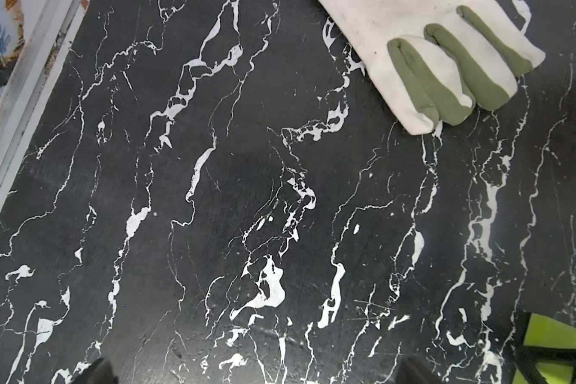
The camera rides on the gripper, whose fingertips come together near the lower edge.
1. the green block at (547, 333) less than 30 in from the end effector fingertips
yes
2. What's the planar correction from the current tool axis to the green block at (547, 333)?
9.0 in to the right and 3.7 in down
